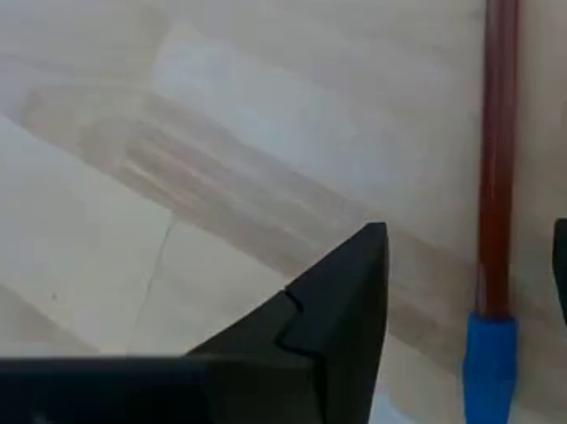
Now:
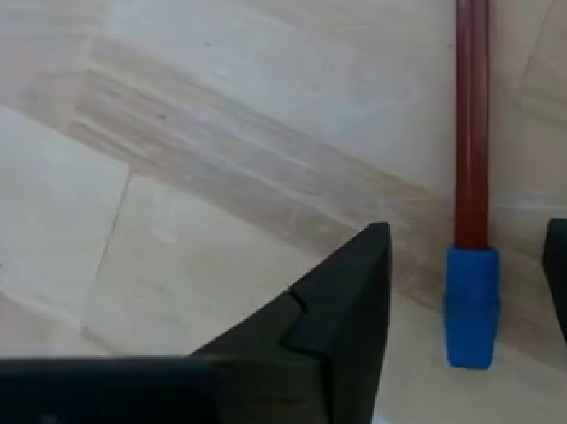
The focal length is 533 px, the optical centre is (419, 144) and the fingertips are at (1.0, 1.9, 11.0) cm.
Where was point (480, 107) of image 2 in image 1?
[505, 158]
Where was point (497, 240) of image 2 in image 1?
[516, 305]
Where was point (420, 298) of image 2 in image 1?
[440, 360]
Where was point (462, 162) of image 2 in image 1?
[485, 216]
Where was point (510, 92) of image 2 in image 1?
[530, 161]
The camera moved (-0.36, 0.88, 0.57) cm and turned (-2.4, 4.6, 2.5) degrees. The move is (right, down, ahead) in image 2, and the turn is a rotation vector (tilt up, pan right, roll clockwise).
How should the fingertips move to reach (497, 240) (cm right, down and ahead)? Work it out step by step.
In image 1: (516, 305)
Lens distortion: small
Corrected for the turn = (516, 305) rotated by (2.4, -4.6, -2.5) degrees = (478, 276)
Shift in y = 276 - 240 = 36 px
Pixels from centre = 276 - 144 = 132 px
Depth = (focal length × move down - pixels from centre × move ahead) / shift = (533 × 0.88 - 132 × 0.57) / 36 = (469.04 - 75.24) / 36 = 393.8 / 36 = 10.9 cm
Right of the camera = (x - centre x) × depth / focal length = (497 - 419) × 10.9 / 533 = 1.6 cm
Down from the camera = (y - centre y) × depth / focal length = (240 - 144) × 10.9 / 533 = 2.0 cm
From the fingertips = (right, down, depth) - fingertips = (1.6, 2.0, 10.9) - (1.0, 1.9, 11.0) = (0.6, 0.1, -0.1) cm
Between the fingers? yes
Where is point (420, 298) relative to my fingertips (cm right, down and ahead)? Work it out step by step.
In image 1: (440, 360)
Lens distortion: small
Corrected for the turn = (440, 360) rotated by (2.4, -4.6, -2.5) degrees = (406, 334)
Shift in y = 334 - 298 = 36 px
Pixels from centre = 334 - 144 = 190 px
Depth = (focal length × move down - pixels from centre × move ahead) / shift = (533 × 0.88 - 190 × 0.57) / 36 = (469.04 - 108.3) / 36 = 360.74 / 36 = 10.0 cm
Right of the camera = (x - centre x) × depth / focal length = (420 - 419) × 10.0 / 533 = 0.0 cm
Down from the camera = (y - centre y) × depth / focal length = (298 - 144) × 10.0 / 533 = 2.9 cm
From the fingertips = (right, down, depth) - fingertips = (0.0, 2.9, 10.0) - (1.0, 1.9, 11.0) = (-1.0, 1.0, -1.0) cm
Between the fingers? yes
